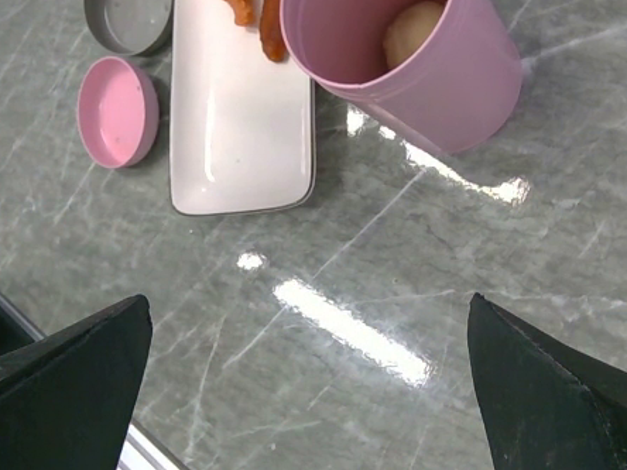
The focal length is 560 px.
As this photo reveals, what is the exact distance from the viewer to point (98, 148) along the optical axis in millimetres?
600

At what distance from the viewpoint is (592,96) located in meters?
0.370

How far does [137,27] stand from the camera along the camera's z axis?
1.953ft

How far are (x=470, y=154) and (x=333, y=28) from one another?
0.136 metres

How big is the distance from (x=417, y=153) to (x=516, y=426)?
0.340 metres

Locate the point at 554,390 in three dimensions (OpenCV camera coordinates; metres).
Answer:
(0.040, 0.026, 0.090)

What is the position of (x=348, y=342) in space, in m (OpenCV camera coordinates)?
(0.028, 0.086, 0.446)

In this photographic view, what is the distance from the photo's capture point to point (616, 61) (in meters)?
0.364

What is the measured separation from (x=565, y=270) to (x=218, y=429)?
32.8cm

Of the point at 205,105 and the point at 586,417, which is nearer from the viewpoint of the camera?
the point at 586,417

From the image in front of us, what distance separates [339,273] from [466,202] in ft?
0.384

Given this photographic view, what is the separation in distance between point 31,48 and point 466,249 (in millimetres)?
609

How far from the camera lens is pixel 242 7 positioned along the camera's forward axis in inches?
19.44

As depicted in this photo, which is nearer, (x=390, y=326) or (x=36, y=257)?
(x=390, y=326)

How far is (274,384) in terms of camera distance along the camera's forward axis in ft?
1.568

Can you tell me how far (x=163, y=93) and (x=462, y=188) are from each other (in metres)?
0.332

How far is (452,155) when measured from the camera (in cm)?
41.6

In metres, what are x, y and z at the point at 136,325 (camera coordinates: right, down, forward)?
(-0.044, 0.023, 0.139)

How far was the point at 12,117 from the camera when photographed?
71.3 centimetres

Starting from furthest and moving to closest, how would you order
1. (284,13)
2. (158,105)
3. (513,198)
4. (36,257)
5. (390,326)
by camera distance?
(36,257), (158,105), (390,326), (513,198), (284,13)

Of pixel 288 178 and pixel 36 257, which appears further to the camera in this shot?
pixel 36 257

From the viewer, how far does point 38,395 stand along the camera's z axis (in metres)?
0.094

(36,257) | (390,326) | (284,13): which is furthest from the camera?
(36,257)
